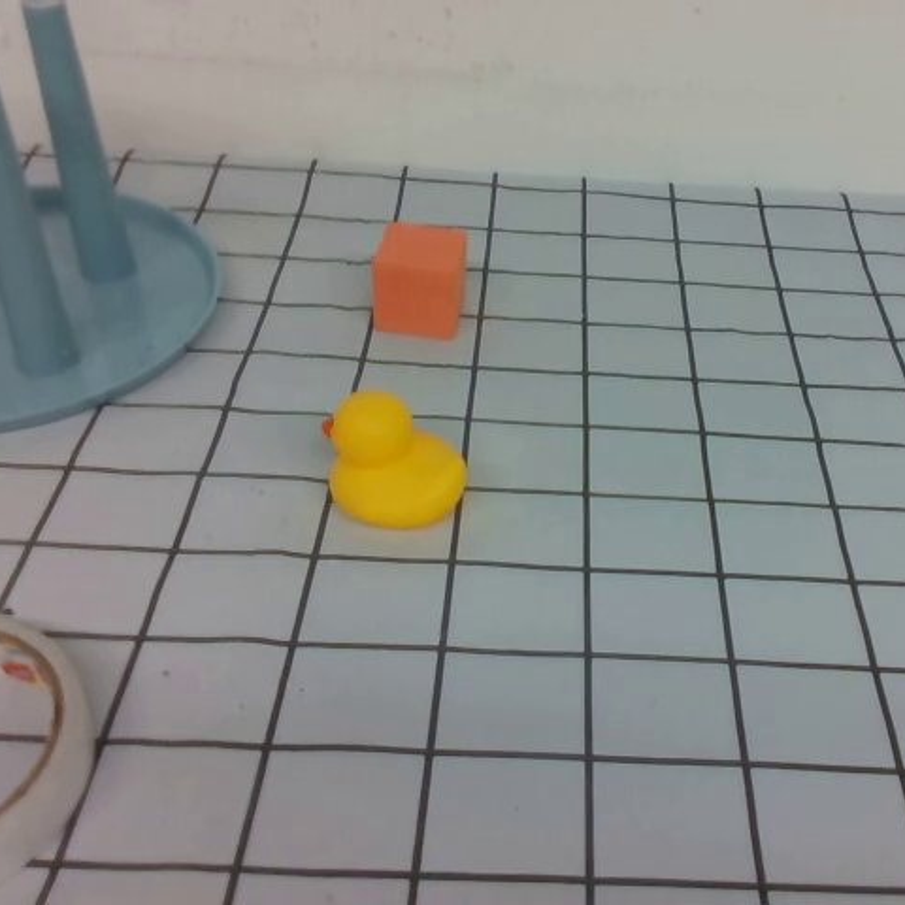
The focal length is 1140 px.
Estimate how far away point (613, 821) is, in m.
0.33
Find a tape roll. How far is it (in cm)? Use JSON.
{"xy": [34, 726], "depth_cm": 33.7}
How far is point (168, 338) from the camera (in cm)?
48.3
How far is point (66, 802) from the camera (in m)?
0.31
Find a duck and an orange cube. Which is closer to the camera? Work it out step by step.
Duck: at (391, 464), depth: about 40.3 cm
Orange cube: at (423, 278), depth: about 48.5 cm
Depths: 40.3 < 48.5
Closer to the camera: duck
